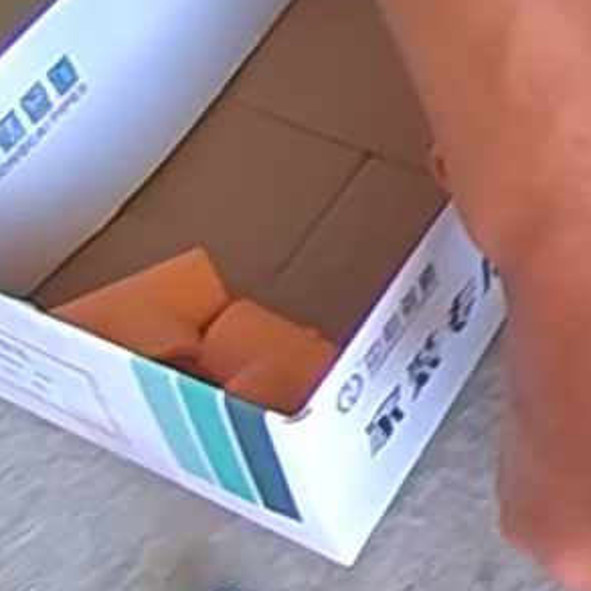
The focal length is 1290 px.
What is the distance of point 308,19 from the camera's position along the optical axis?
0.633 metres

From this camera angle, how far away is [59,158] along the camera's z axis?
52.9cm

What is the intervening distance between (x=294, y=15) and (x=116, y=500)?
0.860 ft

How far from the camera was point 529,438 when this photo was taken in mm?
327

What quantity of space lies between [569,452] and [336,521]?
0.474 feet

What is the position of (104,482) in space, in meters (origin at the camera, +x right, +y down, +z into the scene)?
(-0.071, 0.070, 0.499)

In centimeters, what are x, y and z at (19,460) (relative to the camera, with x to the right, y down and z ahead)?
(-10.5, 6.2, 51.1)

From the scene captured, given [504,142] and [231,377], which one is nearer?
[504,142]

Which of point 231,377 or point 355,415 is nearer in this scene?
point 355,415

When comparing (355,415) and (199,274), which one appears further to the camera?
(199,274)

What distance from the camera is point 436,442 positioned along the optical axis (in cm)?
48.3

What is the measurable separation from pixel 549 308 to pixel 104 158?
277 millimetres

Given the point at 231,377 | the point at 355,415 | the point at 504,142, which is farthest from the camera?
the point at 231,377

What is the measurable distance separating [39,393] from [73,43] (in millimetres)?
141

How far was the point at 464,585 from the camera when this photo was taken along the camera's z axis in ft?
1.485

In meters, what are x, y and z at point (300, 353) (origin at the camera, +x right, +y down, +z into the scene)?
(0.002, 0.021, 0.476)

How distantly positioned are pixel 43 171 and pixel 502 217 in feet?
0.827

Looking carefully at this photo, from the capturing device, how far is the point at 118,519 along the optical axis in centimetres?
49.0

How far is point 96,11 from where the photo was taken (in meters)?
0.521

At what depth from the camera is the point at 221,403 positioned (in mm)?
389

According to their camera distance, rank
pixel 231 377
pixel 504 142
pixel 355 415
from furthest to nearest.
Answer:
1. pixel 231 377
2. pixel 355 415
3. pixel 504 142

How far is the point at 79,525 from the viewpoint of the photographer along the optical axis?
49.1 cm

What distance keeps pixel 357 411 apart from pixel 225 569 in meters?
0.098
